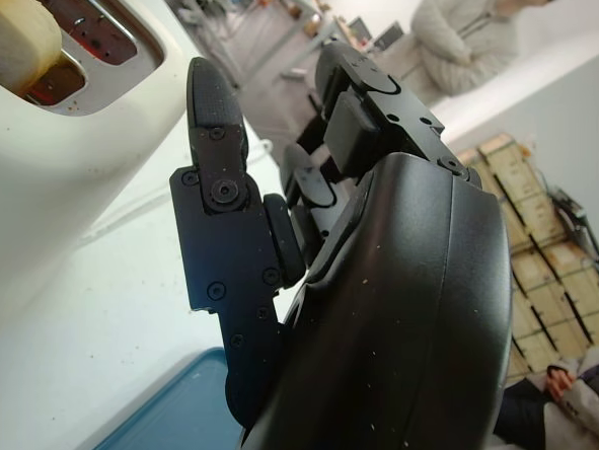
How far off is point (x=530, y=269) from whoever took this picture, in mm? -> 2488 mm.
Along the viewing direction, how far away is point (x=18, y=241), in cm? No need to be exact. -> 10 cm.
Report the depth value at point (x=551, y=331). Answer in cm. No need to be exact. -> 245 cm.
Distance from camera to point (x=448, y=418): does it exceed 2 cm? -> Yep.
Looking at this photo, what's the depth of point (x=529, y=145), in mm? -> 2518 mm.
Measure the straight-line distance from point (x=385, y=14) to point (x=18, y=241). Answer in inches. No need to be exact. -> 140 in.
